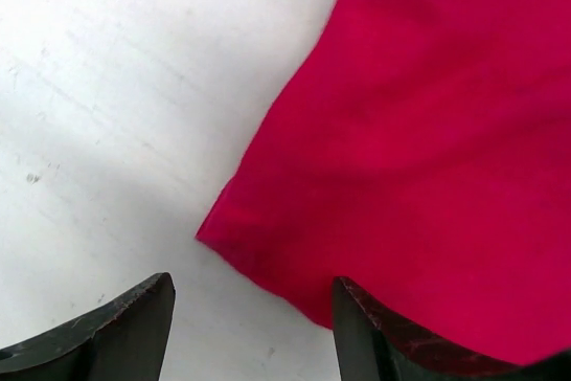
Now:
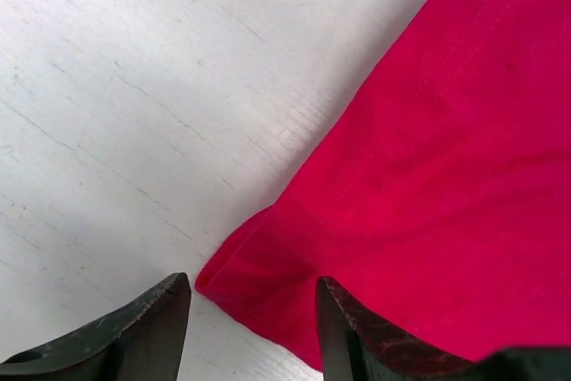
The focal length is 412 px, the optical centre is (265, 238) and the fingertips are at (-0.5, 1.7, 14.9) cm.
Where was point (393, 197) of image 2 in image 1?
[388, 128]
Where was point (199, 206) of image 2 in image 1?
[197, 156]
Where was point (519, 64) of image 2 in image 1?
out of view
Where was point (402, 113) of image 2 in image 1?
[383, 27]
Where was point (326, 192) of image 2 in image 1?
[306, 125]
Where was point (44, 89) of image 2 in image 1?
[65, 58]
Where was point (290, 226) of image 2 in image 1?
[273, 167]
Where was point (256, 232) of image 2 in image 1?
[238, 179]
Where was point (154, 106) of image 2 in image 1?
[152, 62]
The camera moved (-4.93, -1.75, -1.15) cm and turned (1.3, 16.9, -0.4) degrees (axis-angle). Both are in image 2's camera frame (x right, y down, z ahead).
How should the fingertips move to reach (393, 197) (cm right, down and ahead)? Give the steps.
In image 1: (388, 128)
Lens distortion: small
Corrected for the turn = (388, 128) rotated by (-1.3, -16.9, 0.4) degrees = (263, 143)
Parallax in x = 263 - 393 = -130 px
Pixels from centre = 263 - 265 = -2 px
Depth = (focal length * move right - pixels from centre * move ahead) / parallax = (412 * (-4.93) - (-2) * (-1.15)) / (-130) = (-2031.16 - 2.3) / (-130) = -2033.46 / (-130) = 15.6 cm
Right of the camera = (x - centre x) * depth / focal length = (393 - 265) * 15.6 / 412 = 4.8 cm
Down from the camera = (y - centre y) * depth / focal length = (197 - 238) * 15.6 / 412 = -1.6 cm
Offset = (right, down, depth) - fingertips = (4.8, -1.6, 15.6) - (-0.5, 1.7, 14.9) = (5.3, -3.3, 0.7) cm
Would closing now pinch that exact spot? no
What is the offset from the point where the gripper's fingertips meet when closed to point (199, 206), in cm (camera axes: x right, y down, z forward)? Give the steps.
In image 1: (197, 156)
Lens distortion: small
Corrected for the turn = (197, 156) rotated by (-1.3, -16.9, 0.4) degrees = (63, 157)
Parallax in x = 63 - 199 = -136 px
Pixels from centre = 63 - 265 = -202 px
Depth = (focal length * move right - pixels from centre * move ahead) / parallax = (412 * (-4.93) - (-202) * (-1.15)) / (-136) = (-2031.16 - 232.3) / (-136) = -2263.46 / (-136) = 16.6 cm
Right of the camera = (x - centre x) * depth / focal length = (199 - 265) * 16.6 / 412 = -2.7 cm
Down from the camera = (y - centre y) * depth / focal length = (206 - 238) * 16.6 / 412 = -1.3 cm
Offset = (right, down, depth) - fingertips = (-2.7, -1.3, 16.6) - (-0.5, 1.7, 14.9) = (-2.2, -3.0, 1.7) cm
Would closing now pinch that exact spot? no
